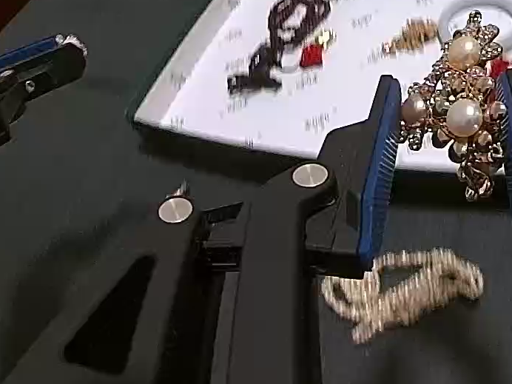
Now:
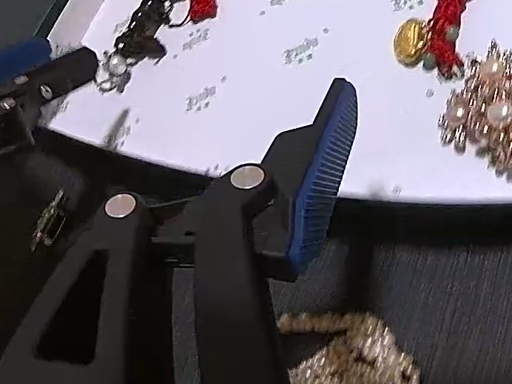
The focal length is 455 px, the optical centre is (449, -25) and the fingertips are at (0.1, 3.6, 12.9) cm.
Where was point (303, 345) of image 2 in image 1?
[401, 274]
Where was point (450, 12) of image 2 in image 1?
[499, 75]
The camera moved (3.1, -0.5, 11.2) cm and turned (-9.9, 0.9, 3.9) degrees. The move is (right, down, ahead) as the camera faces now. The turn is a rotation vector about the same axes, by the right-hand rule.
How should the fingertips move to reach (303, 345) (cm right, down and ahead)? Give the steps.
Same point in image 1: (401, 274)
Lens distortion: too large to triangulate
Depth ≈ 11.2 cm
Right of the camera ≈ -5.1 cm
Down from the camera ≈ 12.8 cm
From the fingertips = (right, down, depth) − fingertips = (-5.1, 12.8, 11.2) − (0.1, 3.6, 12.9) = (-5.2, 9.2, -1.7) cm
Would closing now pinch that exact spot? no
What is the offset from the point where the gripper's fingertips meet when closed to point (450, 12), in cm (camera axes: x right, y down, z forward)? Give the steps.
Same point in image 1: (499, 75)
Lens distortion: small
With the camera's turn undone = (499, 75) rotated by (9.9, -0.9, -3.9) degrees = (495, -8)
Disparity in x = 495 − 450 = 45 px
Pixels from centre = 495 − 449 = 46 px
Depth = (focal length × move right − pixels from centre × move ahead) ÷ disparity = (455 × 3.1 − 46 × 11.2) ÷ 45 = (1410.5 − 515.2) ÷ 45 = 895.3 ÷ 45 = 19.9 cm
Right of the camera = (x − centre x) × depth ÷ focal length = (450 − 449) × 19.9 ÷ 455 = 0.0 cm
Down from the camera = (y − centre y) × depth ÷ focal length = (12 − (-25)) × 19.9 ÷ 455 = 1.6 cm
From the fingertips = (right, down, depth) − fingertips = (0.0, 1.6, 19.9) − (0.1, 3.6, 12.9) = (-0.1, -2.0, 7.0) cm
Would closing now pinch that exact spot? no
